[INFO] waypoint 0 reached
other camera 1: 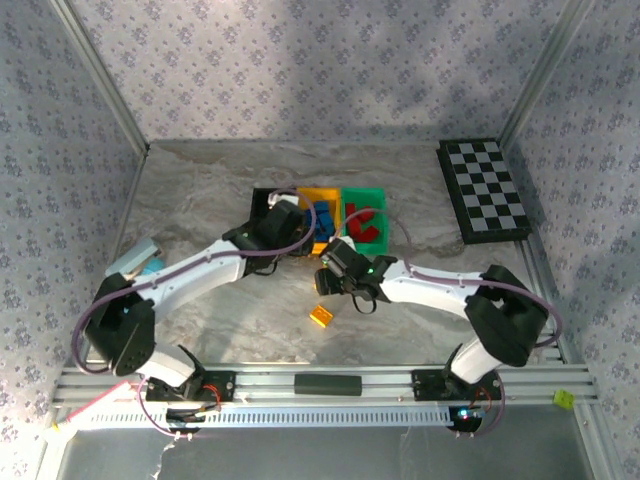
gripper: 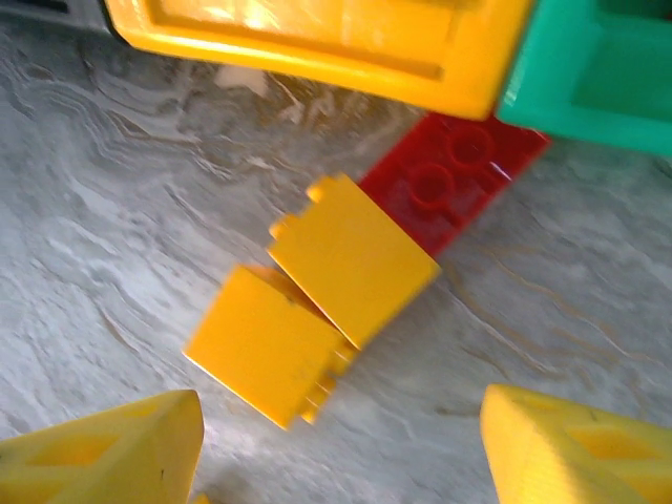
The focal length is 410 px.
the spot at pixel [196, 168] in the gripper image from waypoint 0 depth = 159 mm.
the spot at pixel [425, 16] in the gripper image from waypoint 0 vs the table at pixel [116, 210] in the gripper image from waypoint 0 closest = The spot at pixel [425, 16] in the gripper image from waypoint 0.
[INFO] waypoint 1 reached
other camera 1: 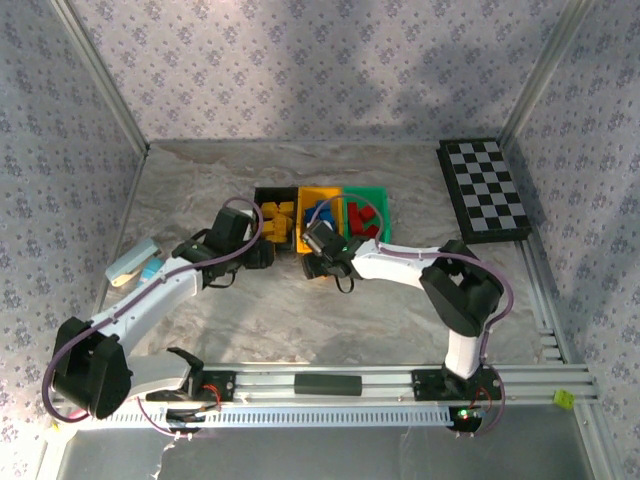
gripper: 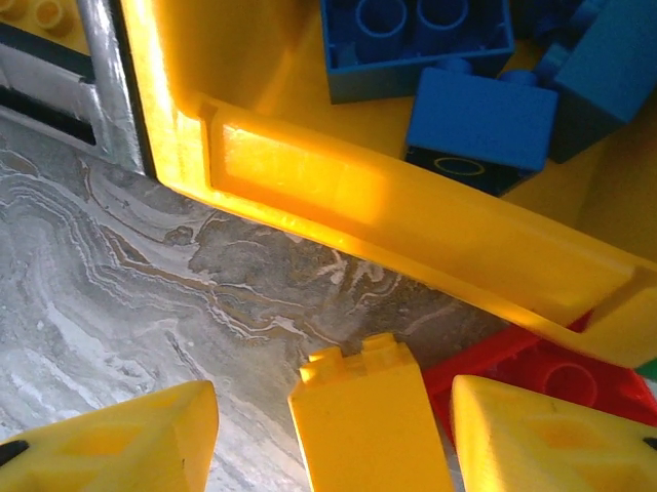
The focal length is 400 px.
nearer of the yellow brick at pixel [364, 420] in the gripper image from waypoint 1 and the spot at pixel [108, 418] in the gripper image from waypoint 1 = The spot at pixel [108, 418] in the gripper image from waypoint 1.
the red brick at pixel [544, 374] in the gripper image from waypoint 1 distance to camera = 98 mm.
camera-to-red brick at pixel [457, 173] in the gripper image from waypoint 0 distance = 120 mm.
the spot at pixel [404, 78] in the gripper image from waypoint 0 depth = 112 mm.
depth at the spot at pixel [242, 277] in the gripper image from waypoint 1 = 129 mm.
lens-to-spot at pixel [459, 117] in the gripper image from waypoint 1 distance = 91 mm.
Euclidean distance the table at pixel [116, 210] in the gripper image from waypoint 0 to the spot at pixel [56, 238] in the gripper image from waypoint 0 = 30 mm.
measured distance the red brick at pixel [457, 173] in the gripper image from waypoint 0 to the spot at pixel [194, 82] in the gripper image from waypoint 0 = 110 mm.
